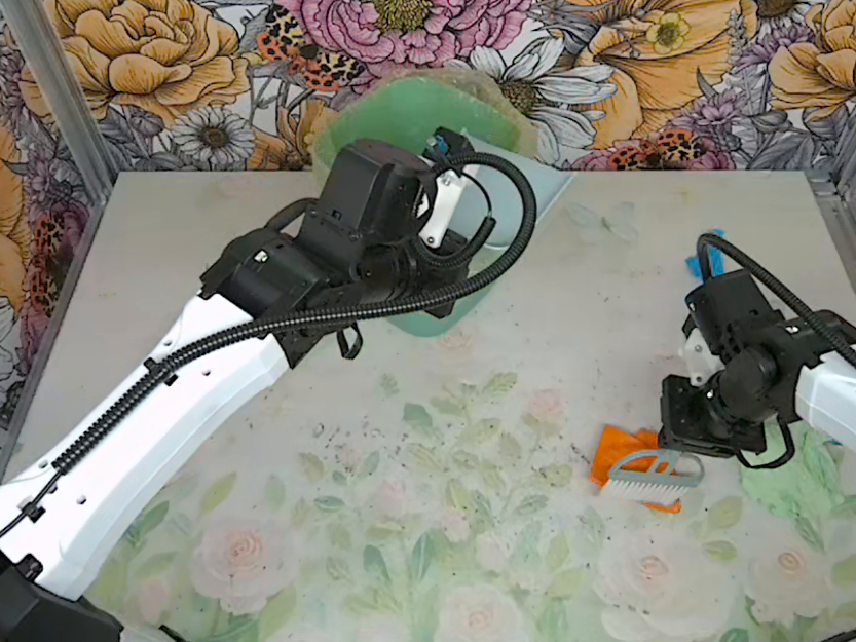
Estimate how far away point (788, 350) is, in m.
0.599
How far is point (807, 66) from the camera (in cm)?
112.8
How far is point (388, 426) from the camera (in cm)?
96.1
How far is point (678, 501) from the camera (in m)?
0.902
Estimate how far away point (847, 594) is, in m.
0.845
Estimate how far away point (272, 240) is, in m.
0.521
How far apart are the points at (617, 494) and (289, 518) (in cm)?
37.2
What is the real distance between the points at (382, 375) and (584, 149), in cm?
50.2
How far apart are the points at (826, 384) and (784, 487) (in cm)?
39.7
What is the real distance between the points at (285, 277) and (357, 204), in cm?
7.2
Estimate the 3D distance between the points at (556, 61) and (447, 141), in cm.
54.1
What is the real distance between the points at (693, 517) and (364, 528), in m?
0.375
